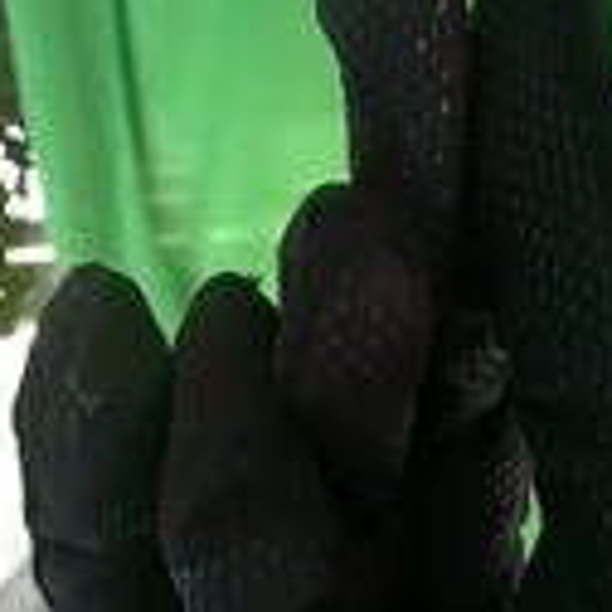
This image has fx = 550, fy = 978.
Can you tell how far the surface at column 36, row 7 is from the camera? 1.20 metres.
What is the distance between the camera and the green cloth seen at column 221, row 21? 1.17 metres.
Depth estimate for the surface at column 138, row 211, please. 1.26 metres.
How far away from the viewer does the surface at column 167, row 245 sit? 1.28 metres.
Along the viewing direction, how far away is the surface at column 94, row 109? 1.23 metres.
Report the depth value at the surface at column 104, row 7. 1.21 metres.
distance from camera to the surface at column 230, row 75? 1.19 metres.
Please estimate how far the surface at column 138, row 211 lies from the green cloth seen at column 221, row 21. 0.31 metres.
